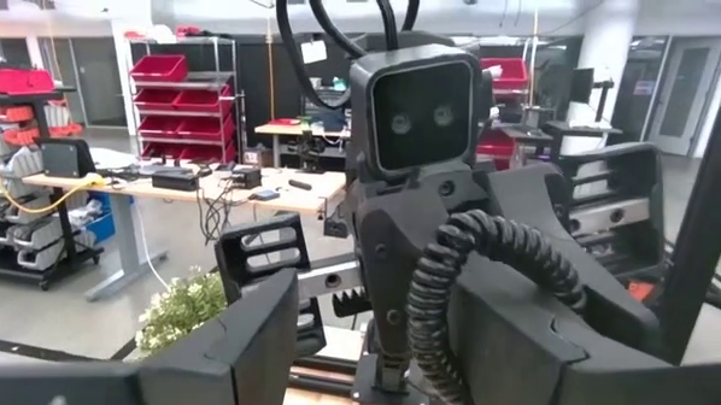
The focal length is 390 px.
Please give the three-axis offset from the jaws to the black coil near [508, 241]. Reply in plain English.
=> To get to the black coil near [508, 241]: 2.8 centimeters right, 2.1 centimeters up and 1.5 centimeters back.
